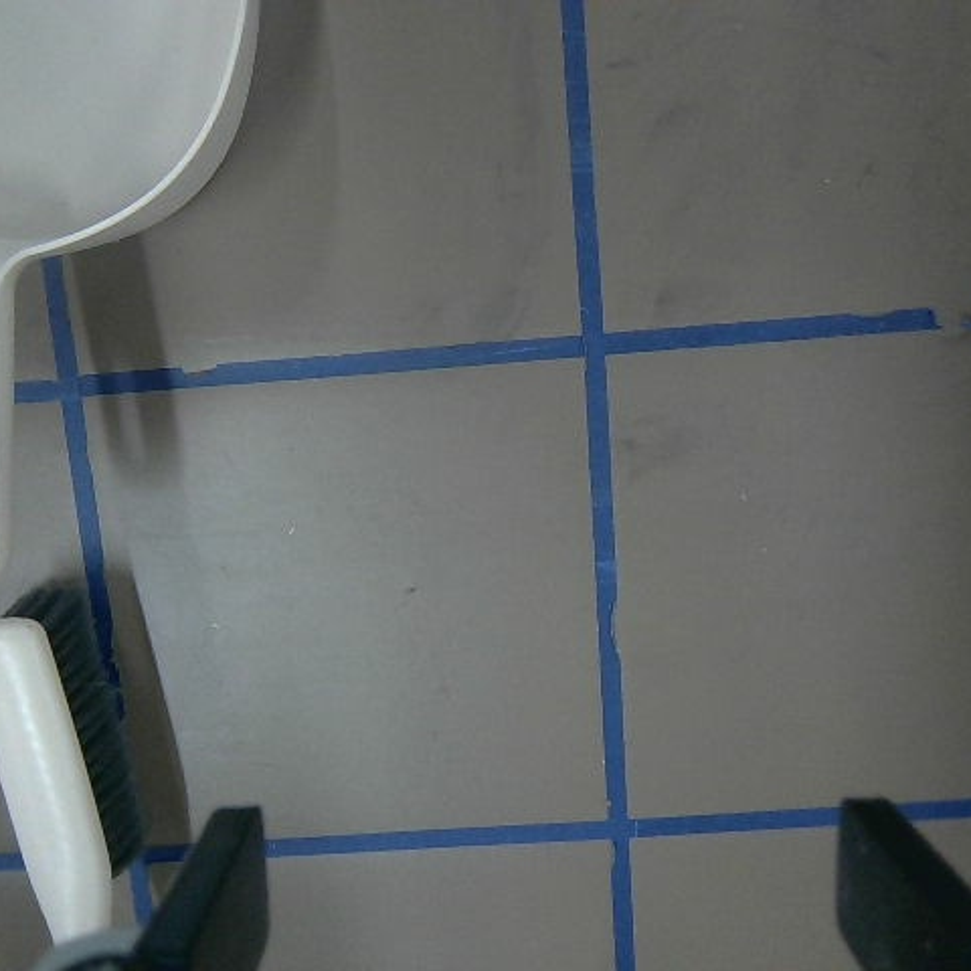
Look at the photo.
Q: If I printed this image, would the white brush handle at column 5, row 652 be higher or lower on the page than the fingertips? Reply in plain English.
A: In the image, the white brush handle at column 5, row 652 appears higher than the fingertips.
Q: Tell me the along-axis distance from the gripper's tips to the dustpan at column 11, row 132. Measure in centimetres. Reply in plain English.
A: The dustpan at column 11, row 132 lies ahead of the gripper tips, along the gripper axis, by 27.5 centimetres.
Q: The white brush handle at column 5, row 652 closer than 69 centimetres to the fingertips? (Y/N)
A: Y
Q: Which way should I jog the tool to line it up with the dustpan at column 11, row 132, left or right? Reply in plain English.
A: From the hand's current position, the dustpan at column 11, row 132 is to the left.
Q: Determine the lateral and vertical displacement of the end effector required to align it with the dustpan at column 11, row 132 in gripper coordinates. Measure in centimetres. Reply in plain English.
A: The sideways and vertical offset from the gripper's axis to the dustpan at column 11, row 132 is 22.2 centimetres left and 19.1 centimetres up.
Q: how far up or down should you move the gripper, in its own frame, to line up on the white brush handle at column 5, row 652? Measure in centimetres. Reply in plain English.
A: In the tool frame, the vertical correction needed to align with the white brush handle at column 5, row 652 is 3.5 centimetres down.
